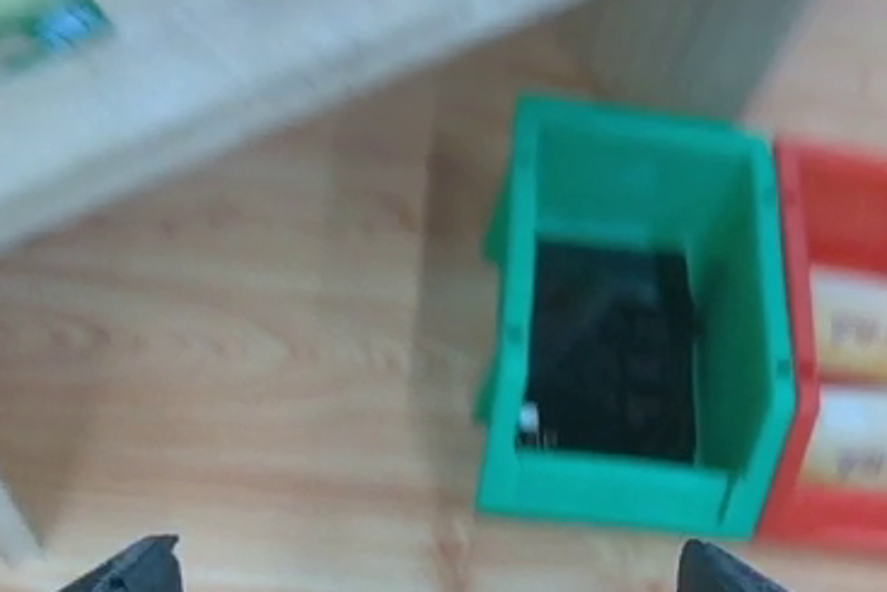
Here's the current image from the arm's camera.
The overall length of the green bin works out to 7.3 inches.
The green bin is approximately 4.7 inches in width.
